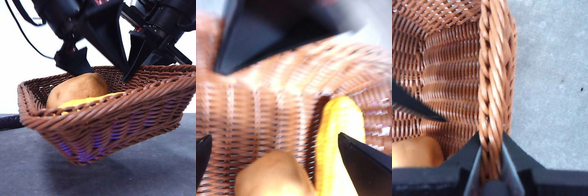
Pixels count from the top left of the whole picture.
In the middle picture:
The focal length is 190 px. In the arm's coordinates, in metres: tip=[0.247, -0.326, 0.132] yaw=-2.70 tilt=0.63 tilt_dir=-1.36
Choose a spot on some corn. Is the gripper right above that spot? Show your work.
Corn: pixel (340, 117)
Going straight down, the gripper lands at: (265, 143)
Error right in the picture ≈ 0.078 m
Error up in the picture ≈ 0.026 m
Picture right, in the arm's axes = (cos(yaw), sin(yaw)) = (cos(-2.70), sin(-2.70)) = (-0.904, -0.427)
Picture up, in the arm's axes = (-sin(yaw), cos(yaw)) = (0.427, -0.904)
Move = error right * picture right + error up * picture up = 0.078 * (-0.904, -0.427) + 0.026 * (0.427, -0.904) = (-0.059, -0.057) m
Target = tip + move = (0.247, -0.326) + (-0.059, -0.057) = (0.188, -0.383) m
Length of the move = sqrt((-0.059)^2 + (-0.057)^2) = 0.082 m
Lined up (within 0.02 m)? 0.082 >= 0.02, so no
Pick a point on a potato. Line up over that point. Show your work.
Potato: pixel (272, 178)
Going straight down, the gripper lands at: (265, 143)
Error right in the picture ≈ -0.003 m
Error up in the picture ≈ -0.024 m
Picture right, in the arm's axes = (cos(yaw), sin(yaw)) = (cos(-2.70), sin(-2.70)) = (-0.904, -0.427)
Picture up, in the arm's axes = (-sin(yaw), cos(yaw)) = (0.427, -0.904)
Move = error right * picture right + error up * picture up = -0.003 * (-0.904, -0.427) + (-0.024) * (0.427, -0.904) = (-0.008, 0.023) m
Target = tip + move = (0.247, -0.326) + (-0.008, 0.023) = (0.239, -0.303) m
Length of the move = sqrt((-0.008)^2 + 0.023^2) = 0.024 m
Lined up before moving (within 0.02 m)? 0.024 >= 0.02, so no
